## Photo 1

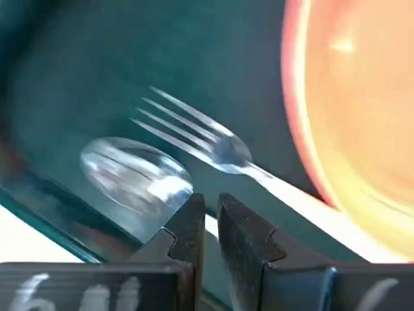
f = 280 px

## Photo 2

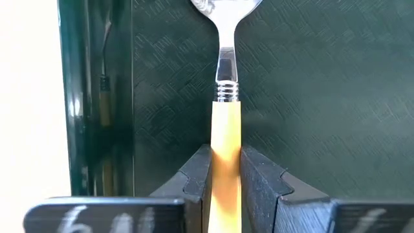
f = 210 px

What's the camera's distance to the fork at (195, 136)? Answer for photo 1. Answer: 16.9 cm
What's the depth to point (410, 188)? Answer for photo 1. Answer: 17.7 cm
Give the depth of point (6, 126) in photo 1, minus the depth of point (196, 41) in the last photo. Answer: 5.6 cm
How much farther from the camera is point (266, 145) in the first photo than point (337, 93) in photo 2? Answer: 5.8 cm
